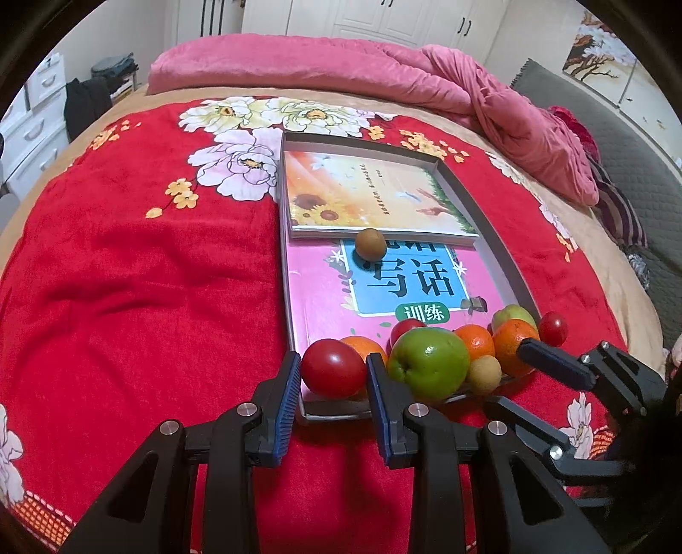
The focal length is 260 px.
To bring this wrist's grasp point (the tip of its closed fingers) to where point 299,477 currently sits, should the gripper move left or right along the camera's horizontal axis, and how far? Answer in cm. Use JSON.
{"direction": "left", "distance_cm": 2.1}

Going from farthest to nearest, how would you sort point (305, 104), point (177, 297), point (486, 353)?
point (305, 104) → point (177, 297) → point (486, 353)

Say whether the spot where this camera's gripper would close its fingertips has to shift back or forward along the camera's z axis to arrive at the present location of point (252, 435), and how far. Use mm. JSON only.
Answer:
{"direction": "back", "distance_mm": 60}

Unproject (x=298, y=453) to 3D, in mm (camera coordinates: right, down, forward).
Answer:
(-22, 93, 130)

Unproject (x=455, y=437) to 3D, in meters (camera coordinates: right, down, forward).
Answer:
(0.037, 0.045, 0.067)

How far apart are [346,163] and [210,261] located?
198 millimetres

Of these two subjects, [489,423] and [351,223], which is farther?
[351,223]

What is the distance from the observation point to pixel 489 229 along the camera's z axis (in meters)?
0.257

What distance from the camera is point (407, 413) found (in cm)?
7.6

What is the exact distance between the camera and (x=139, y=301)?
16.0 centimetres

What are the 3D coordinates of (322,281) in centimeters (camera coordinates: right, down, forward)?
(-1.0, -0.8, 19.8)

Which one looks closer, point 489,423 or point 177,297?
point 489,423

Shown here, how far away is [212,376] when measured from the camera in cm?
14.5

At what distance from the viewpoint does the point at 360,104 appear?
483 mm

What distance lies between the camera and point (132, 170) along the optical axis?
21.2 centimetres

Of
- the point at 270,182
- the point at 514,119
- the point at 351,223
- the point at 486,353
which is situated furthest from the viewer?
the point at 514,119

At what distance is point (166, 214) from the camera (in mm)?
190

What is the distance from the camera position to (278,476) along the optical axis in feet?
0.390

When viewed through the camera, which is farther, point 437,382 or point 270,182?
point 270,182

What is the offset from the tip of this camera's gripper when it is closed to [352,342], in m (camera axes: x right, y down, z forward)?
(0.010, -0.006, 0.014)

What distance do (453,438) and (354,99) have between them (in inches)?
26.15

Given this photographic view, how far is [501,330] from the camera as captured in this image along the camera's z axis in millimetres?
156

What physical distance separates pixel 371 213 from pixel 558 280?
0.295 meters

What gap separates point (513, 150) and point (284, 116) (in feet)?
1.934

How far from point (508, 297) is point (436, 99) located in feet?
2.129

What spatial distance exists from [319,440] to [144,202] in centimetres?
25.0

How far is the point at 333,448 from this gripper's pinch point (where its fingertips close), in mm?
59
